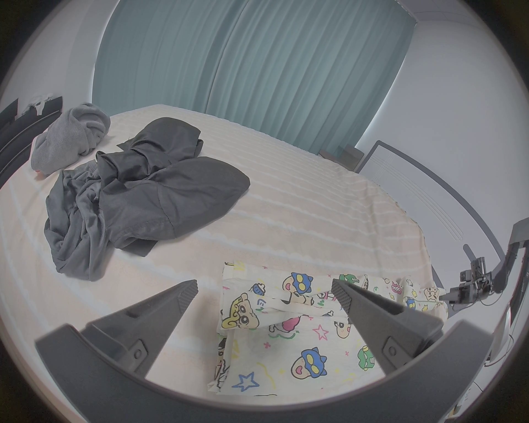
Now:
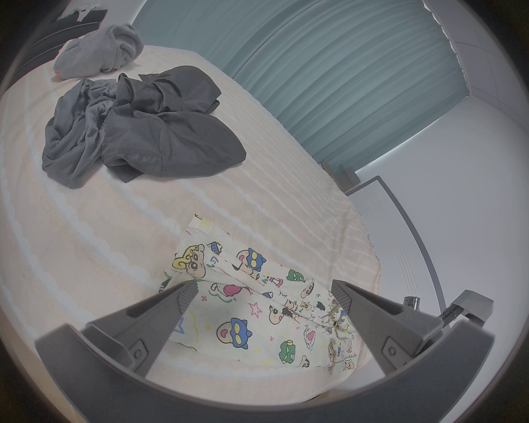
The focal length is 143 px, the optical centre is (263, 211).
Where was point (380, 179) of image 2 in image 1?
[381, 143]
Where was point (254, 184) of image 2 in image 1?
[269, 204]
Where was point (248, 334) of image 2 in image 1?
[323, 360]
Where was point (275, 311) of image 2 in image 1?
[341, 325]
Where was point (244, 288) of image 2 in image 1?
[302, 316]
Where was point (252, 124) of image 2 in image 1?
[241, 146]
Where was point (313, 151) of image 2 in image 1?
[307, 145]
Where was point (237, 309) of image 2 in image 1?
[303, 340]
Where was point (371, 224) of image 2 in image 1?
[393, 190]
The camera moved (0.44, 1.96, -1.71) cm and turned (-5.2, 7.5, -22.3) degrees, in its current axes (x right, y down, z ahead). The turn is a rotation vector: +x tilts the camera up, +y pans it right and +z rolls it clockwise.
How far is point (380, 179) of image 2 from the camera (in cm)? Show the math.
Same point in image 1: (381, 143)
Lens distortion: too large to triangulate
Depth by eye ≈ 120.3 cm
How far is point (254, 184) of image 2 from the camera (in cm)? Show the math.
Same point in image 1: (269, 204)
Lens distortion: small
With the camera's turn undone = (269, 204) rotated by (5.2, -7.5, 22.3) degrees = (255, 190)
Shift in y = 190 - 184 = 6 px, too small to triangulate
Depth by eye ≈ 36.8 cm
